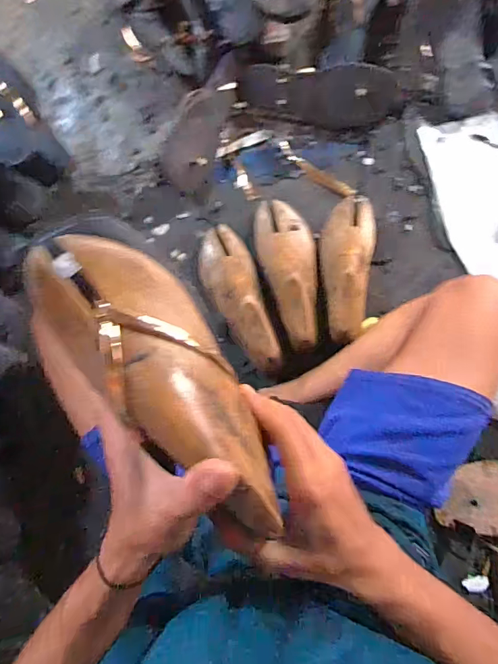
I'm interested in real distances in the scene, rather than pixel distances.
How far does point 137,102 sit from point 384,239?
48.5 cm

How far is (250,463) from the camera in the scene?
0.266 metres

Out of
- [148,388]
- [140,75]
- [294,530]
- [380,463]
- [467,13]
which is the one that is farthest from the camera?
[140,75]

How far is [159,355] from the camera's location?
241mm

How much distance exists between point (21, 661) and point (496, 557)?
1.943ft

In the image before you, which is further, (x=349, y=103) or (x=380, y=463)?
(x=349, y=103)

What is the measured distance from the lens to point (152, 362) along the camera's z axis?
239mm

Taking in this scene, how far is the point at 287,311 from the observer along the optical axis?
1.964 ft

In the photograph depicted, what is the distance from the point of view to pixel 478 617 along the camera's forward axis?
0.340 metres

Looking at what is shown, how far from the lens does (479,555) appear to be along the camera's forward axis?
59.4 centimetres

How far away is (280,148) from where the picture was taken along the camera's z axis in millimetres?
698

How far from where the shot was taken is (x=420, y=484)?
0.468 metres

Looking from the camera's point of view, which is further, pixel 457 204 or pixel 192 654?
pixel 457 204

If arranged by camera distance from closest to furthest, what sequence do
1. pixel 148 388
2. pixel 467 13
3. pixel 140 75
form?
pixel 148 388 < pixel 467 13 < pixel 140 75

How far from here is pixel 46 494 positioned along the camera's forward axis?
685 mm

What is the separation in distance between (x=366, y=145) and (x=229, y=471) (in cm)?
61.7

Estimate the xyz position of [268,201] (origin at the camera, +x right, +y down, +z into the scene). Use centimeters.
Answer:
(3.1, -20.8, 67.0)

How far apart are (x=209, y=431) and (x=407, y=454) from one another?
12.79 inches

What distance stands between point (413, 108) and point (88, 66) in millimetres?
567

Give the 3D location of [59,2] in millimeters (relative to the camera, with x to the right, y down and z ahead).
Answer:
(-342, -596, 760)

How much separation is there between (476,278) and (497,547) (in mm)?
379

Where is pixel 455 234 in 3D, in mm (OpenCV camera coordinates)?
(316, -149, 644)

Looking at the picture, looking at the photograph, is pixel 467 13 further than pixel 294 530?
Yes
